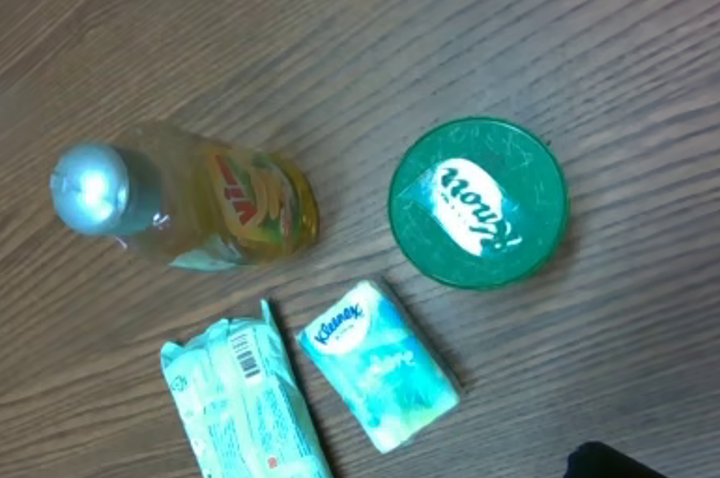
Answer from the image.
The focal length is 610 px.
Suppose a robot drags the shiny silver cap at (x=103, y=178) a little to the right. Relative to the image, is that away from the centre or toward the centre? toward the centre
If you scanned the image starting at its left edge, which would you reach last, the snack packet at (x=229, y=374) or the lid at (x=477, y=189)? the lid
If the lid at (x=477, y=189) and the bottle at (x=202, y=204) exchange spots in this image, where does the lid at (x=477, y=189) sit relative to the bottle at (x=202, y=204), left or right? left
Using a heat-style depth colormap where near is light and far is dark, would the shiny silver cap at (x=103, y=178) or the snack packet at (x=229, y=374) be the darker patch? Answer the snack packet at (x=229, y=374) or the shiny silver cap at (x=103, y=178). the snack packet
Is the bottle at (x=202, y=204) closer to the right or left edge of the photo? left
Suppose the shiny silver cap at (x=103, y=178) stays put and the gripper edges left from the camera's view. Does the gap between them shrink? yes
